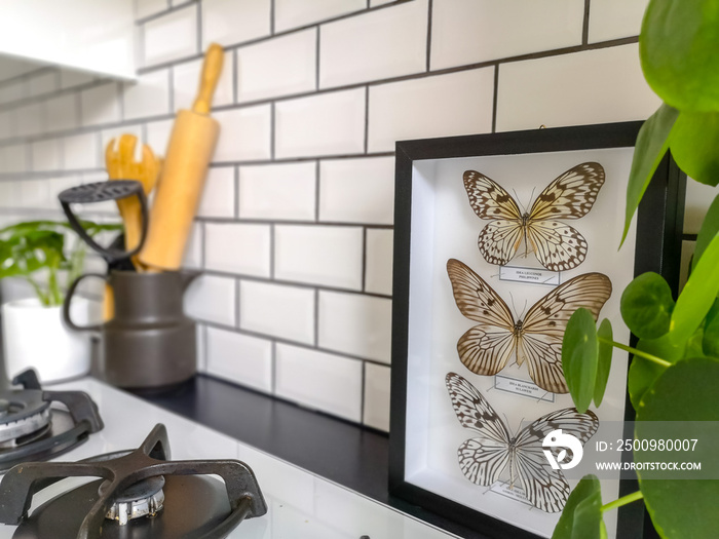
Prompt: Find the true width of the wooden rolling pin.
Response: 2.2 inches

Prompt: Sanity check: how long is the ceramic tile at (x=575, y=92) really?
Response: 5.4 inches

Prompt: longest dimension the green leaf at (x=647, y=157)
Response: 3.4 inches

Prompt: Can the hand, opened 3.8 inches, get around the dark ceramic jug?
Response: no

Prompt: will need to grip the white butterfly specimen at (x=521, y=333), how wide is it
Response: 4.6 inches

